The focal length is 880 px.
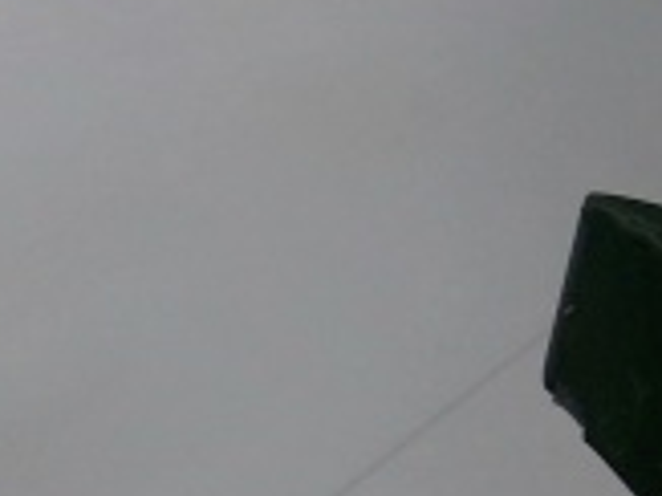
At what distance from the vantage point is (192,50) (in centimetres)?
44.0

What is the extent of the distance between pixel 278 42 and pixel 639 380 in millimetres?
396

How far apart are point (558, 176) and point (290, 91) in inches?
5.28

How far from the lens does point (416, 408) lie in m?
0.324

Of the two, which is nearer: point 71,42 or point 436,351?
point 436,351

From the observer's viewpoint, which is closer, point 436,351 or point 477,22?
point 436,351

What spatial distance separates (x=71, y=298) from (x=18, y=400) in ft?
0.160

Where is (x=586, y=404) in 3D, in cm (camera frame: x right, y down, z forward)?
(2.6, 1.7, 10.1)

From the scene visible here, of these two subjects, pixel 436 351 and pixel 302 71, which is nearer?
pixel 436 351

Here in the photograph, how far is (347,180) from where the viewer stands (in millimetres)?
404

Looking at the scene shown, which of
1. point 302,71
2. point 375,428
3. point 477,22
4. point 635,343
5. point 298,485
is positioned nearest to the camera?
point 635,343

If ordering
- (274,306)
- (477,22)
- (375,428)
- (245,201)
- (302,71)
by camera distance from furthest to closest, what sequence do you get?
(477,22) > (302,71) > (245,201) > (274,306) > (375,428)

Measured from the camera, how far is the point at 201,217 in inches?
14.05

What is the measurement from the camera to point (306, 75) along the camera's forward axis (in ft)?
1.488

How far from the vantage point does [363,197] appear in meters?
0.398

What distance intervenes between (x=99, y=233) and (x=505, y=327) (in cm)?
16.4

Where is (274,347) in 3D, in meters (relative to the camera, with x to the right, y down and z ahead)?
(-0.021, 0.036, 0.321)

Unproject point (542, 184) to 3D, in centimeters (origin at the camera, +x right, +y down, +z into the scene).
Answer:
(9.5, -2.9, 45.1)

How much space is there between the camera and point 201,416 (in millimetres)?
289

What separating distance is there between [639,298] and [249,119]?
1.088 feet

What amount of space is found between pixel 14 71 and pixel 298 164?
0.135m

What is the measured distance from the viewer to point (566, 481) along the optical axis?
1.066ft

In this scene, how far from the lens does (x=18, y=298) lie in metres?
0.298
